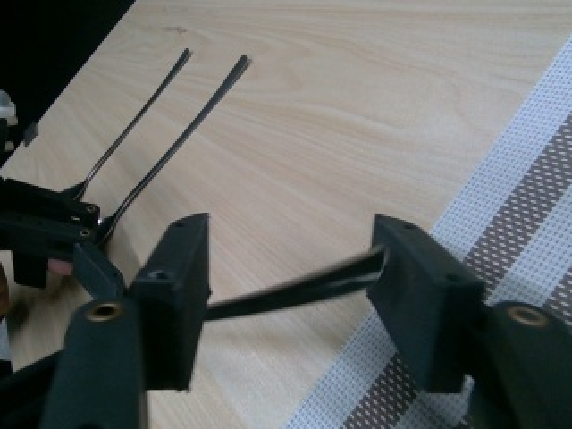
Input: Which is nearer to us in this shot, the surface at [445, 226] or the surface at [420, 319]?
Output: The surface at [420, 319], I think.
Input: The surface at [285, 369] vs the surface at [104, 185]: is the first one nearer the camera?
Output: Yep
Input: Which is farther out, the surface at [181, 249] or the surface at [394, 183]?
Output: The surface at [394, 183], I'd say.
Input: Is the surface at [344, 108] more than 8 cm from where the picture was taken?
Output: Yep
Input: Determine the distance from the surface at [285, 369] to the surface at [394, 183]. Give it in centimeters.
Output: Looks like 7.8 cm.
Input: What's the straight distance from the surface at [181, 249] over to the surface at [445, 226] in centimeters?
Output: Around 8.9 cm.
